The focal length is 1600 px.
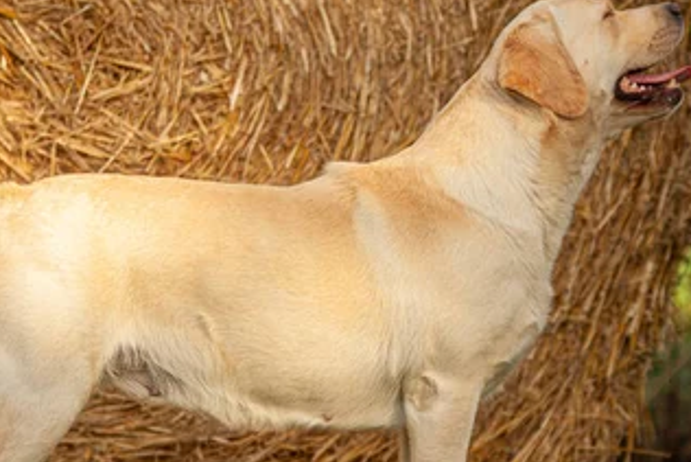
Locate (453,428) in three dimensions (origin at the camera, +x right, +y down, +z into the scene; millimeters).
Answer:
(239, 435, 3547)

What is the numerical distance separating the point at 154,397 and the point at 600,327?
4.89 feet

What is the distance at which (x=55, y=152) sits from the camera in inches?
175

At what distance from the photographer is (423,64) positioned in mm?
4370

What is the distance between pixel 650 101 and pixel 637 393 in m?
1.15

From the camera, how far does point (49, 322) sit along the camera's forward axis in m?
3.25

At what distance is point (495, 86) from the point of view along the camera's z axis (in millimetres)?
3715

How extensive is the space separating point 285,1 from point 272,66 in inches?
7.3

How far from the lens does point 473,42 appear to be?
4.37 metres

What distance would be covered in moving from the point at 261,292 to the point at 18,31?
4.69ft

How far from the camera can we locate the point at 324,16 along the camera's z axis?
14.5 ft

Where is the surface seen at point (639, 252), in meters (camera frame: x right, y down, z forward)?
(0.82, 0.06, 4.51)

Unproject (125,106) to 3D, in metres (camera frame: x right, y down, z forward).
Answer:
(-0.62, -0.35, 4.49)

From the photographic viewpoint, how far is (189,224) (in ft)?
11.2

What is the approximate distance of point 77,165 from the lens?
14.6 ft

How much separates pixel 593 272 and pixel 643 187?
0.28m

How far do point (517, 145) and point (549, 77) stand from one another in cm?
17

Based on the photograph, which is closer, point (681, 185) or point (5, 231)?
point (5, 231)

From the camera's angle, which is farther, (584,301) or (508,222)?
(584,301)

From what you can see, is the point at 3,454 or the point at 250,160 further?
the point at 250,160

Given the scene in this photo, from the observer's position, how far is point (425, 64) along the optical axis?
437 centimetres
